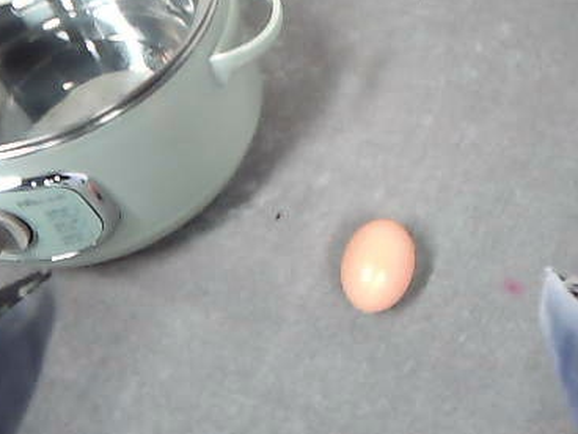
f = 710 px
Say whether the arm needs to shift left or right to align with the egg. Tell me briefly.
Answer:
From what I can see, right.
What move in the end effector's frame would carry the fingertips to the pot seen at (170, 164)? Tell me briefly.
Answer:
It's 3.4 inches left, 3.4 inches down and 10.8 inches forward.
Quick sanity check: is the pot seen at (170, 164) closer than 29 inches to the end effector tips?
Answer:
Yes.
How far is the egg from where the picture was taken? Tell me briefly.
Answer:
16.1 inches or so.
